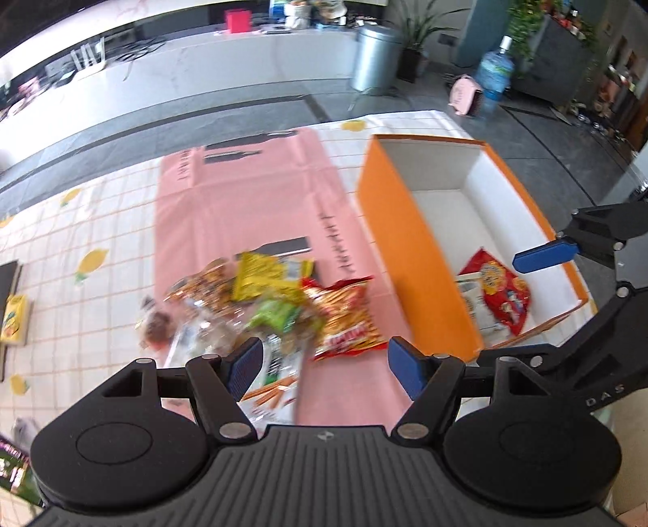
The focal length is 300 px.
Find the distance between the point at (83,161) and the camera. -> approx. 1007mm
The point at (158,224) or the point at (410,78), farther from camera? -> the point at (410,78)
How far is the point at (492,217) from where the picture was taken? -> approx. 437mm
